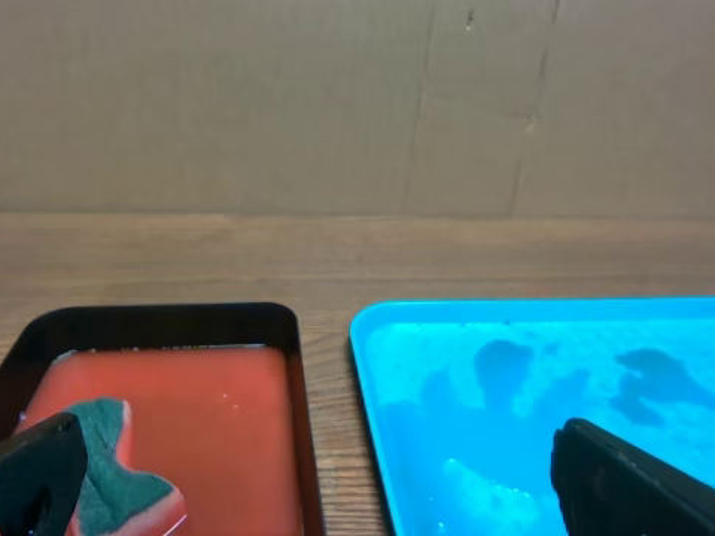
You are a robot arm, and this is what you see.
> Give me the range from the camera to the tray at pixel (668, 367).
The depth is 15.0in.
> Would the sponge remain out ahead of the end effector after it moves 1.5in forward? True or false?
True.
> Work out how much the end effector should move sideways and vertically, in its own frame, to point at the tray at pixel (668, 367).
Aligning the claw with the tray at pixel (668, 367) in the gripper frame takes 10.9in to the right and 6.5in down.
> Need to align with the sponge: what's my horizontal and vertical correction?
Move the gripper 3.5in to the left and 5.1in down.
